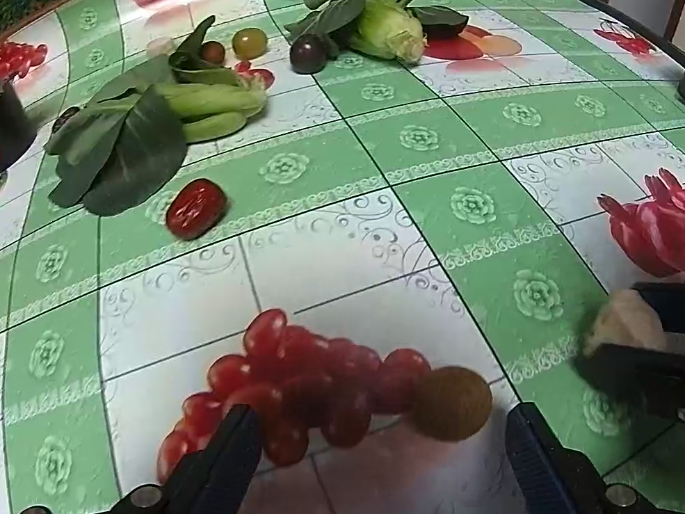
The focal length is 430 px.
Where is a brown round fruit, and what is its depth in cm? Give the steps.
Position in the image: (450, 403)
Endpoints: (413, 391), (488, 416)
Span in the image = √((488 − 413)² + (416 − 391)²) = 79 px
Real span ≈ 2.3 cm
Depth = focal length × real span / span in the image = 430 × 2.3 / 79 = 12.5 cm
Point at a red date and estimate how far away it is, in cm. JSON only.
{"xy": [195, 208], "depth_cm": 15.9}
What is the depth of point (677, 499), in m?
0.111
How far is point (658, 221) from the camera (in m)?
0.180
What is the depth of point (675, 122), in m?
0.236
